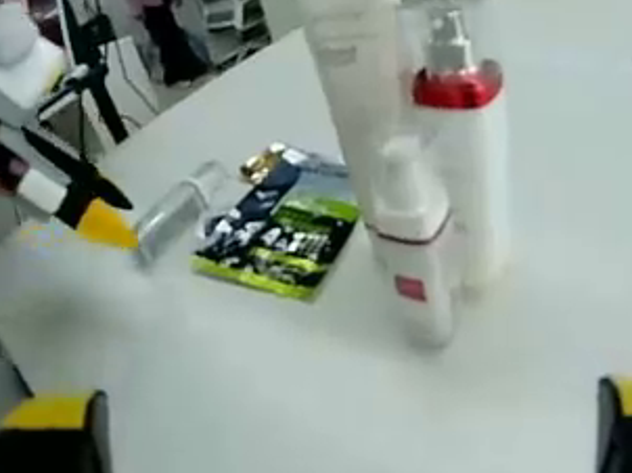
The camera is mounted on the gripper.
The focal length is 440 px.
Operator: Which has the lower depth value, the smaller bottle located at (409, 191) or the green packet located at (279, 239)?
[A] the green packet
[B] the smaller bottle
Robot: [B] the smaller bottle
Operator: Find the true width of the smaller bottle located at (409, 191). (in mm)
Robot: 30 mm
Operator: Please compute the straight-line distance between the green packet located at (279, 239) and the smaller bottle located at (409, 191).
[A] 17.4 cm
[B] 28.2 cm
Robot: [A] 17.4 cm
